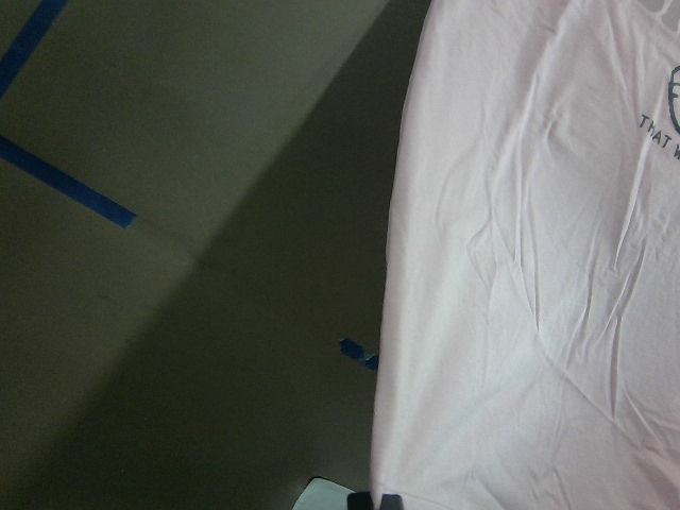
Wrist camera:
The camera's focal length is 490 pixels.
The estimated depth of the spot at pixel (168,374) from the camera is 29.5 centimetres.
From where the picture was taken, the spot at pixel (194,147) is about 28.7 centimetres away.
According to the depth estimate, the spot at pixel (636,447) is 33.3 centimetres from the camera.
